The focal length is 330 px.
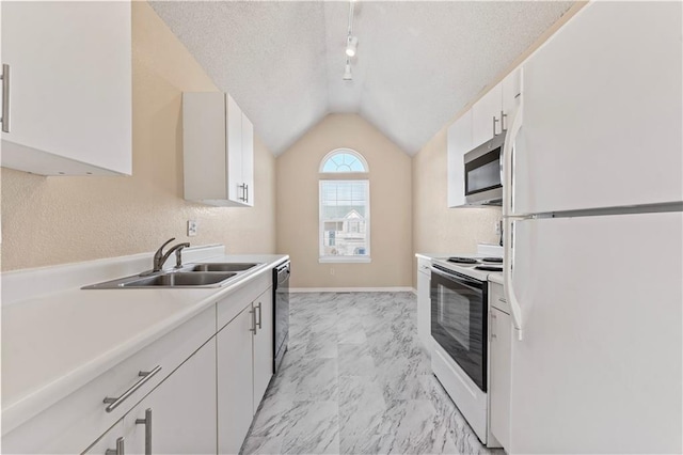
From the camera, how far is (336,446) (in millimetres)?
1791

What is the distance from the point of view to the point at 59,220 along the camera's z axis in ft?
4.36

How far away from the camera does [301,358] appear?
2967 mm

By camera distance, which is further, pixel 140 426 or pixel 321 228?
pixel 321 228

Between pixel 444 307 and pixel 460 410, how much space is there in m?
0.64

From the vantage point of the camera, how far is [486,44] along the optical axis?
2719mm

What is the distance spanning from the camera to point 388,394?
234 centimetres

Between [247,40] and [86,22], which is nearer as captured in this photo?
[86,22]

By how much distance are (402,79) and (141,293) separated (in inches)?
142

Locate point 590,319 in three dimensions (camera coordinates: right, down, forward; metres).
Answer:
(0.62, 0.23, 0.81)

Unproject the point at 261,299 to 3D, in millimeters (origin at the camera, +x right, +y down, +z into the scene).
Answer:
(-514, 465, 2107)

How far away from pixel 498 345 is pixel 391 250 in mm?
4392

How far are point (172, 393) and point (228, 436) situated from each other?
65cm

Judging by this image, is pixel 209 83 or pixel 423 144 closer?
pixel 209 83

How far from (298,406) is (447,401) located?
1.02 meters

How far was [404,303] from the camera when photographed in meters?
5.05

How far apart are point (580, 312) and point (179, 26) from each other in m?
2.77

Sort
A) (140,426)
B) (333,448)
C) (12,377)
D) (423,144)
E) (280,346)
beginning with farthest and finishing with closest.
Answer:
1. (423,144)
2. (280,346)
3. (333,448)
4. (140,426)
5. (12,377)

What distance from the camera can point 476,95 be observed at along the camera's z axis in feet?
11.2

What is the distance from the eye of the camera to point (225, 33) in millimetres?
2537

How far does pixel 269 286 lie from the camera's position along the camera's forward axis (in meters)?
2.32

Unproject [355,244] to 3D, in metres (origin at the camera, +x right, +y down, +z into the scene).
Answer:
(0.27, 0.31, 6.16)

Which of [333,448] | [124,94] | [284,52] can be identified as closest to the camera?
[124,94]
